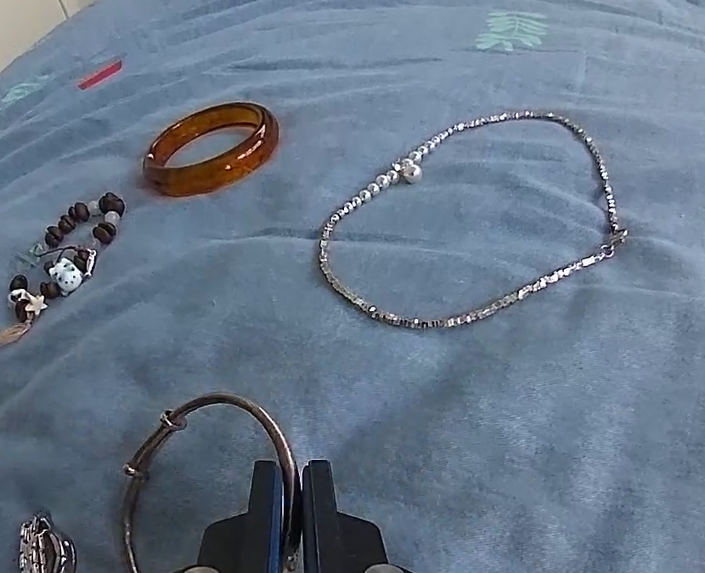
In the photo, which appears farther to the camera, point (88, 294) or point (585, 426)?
point (88, 294)

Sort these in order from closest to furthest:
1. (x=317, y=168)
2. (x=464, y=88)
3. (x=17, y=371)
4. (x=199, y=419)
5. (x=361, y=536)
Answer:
1. (x=361, y=536)
2. (x=199, y=419)
3. (x=17, y=371)
4. (x=317, y=168)
5. (x=464, y=88)

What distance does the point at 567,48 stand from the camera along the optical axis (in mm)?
309

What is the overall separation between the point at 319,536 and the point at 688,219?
0.635 feet

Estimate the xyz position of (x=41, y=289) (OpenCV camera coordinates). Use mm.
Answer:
(-147, -1, 218)

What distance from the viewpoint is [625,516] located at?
4.45 inches

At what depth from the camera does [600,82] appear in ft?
0.892

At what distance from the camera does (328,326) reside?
0.564 ft

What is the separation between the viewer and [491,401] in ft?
0.472

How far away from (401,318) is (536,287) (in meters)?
0.048

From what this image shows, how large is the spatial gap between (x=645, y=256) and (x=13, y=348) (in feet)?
0.879

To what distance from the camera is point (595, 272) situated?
0.562ft

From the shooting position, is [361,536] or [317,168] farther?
[317,168]

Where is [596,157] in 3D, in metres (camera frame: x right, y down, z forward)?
(0.113, -0.061, 0.219)

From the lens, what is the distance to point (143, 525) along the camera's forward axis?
0.138 meters

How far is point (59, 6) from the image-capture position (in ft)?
3.889

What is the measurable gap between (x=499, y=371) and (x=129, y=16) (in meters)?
0.706

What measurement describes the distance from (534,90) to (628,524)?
233mm

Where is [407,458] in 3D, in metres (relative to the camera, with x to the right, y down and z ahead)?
(0.016, 0.046, 0.137)

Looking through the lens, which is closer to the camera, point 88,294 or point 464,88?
point 88,294

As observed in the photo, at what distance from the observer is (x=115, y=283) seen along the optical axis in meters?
0.211

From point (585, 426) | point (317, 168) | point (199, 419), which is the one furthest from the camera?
point (317, 168)

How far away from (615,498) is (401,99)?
0.224m
